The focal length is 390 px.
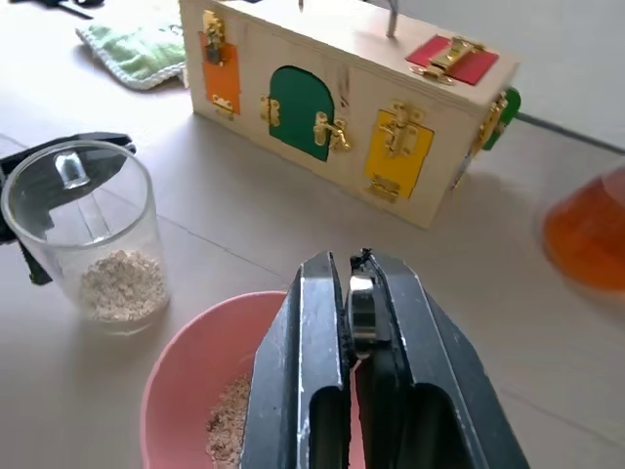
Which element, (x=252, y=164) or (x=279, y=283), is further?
(x=252, y=164)

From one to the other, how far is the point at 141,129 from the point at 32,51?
0.216 meters

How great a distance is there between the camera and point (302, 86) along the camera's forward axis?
318 millimetres

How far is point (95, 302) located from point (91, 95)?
0.303 meters

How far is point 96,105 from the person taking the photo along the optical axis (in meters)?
0.430

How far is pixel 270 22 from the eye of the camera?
301mm

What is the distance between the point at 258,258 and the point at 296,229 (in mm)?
46

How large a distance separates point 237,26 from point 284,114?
0.080 meters

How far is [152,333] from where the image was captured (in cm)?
26.6

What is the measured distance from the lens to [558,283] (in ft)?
1.111

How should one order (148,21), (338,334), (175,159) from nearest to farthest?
(338,334) < (175,159) < (148,21)

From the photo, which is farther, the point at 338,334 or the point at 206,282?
the point at 206,282

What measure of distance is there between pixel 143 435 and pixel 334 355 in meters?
0.166

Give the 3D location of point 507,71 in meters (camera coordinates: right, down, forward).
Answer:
(0.146, -0.121, 0.282)

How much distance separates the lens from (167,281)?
28.1 centimetres

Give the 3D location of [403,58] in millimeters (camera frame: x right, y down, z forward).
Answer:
(70, -130, 279)

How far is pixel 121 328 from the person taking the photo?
266mm

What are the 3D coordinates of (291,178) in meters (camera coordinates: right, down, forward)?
(-0.016, -0.058, 0.381)

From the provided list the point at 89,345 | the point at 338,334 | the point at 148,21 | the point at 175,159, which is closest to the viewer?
the point at 338,334

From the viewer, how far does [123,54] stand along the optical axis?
0.449 metres

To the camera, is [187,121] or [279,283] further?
[187,121]

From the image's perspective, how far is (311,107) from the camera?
1.072 ft

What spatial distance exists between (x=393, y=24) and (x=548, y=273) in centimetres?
25.1
